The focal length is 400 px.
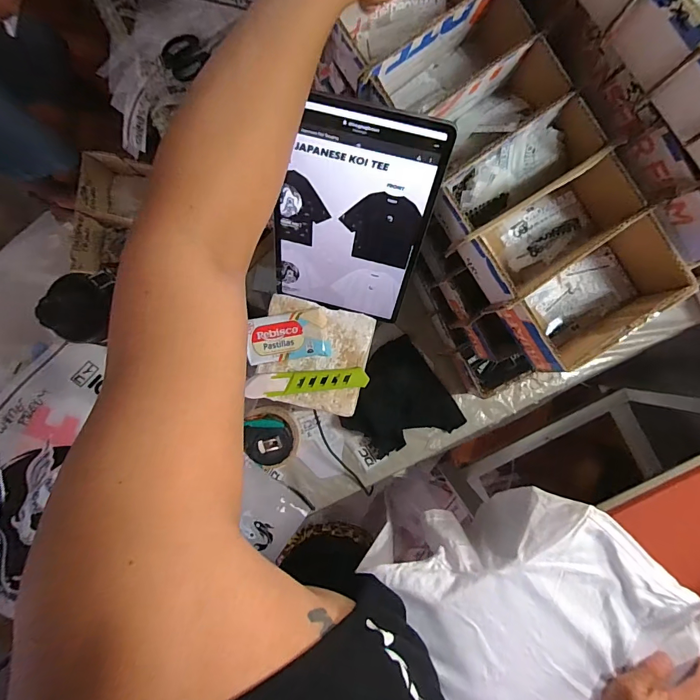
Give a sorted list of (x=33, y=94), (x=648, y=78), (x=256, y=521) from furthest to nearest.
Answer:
(x=33, y=94) > (x=256, y=521) > (x=648, y=78)

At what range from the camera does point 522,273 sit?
0.446 m

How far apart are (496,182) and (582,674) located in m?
0.591

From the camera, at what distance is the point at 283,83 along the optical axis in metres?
0.268

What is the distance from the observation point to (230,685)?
16.8 centimetres

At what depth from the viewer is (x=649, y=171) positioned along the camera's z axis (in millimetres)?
409

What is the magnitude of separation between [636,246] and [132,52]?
2.650 feet

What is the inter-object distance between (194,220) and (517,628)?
57.0 centimetres

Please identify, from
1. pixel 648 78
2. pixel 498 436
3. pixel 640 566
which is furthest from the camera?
pixel 498 436

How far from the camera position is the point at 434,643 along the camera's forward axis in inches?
19.28

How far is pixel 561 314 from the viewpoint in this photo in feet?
1.476

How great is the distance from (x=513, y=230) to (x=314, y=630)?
1.393 ft

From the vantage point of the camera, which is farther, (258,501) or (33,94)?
(33,94)

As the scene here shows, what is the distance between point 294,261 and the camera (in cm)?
47.9

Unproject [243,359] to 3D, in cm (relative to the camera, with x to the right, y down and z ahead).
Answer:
(-7.3, 0.7, 27.2)

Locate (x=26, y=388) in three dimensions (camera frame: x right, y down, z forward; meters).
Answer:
(-0.498, 0.060, 0.608)

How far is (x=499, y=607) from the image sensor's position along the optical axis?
48.3cm

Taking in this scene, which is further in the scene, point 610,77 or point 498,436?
point 498,436

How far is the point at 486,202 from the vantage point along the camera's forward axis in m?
0.431

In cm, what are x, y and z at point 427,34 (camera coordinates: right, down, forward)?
(7.5, -30.7, 38.5)

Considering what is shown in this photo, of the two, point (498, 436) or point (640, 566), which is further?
point (498, 436)

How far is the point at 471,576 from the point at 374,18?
0.658 metres

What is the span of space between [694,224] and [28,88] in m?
1.342
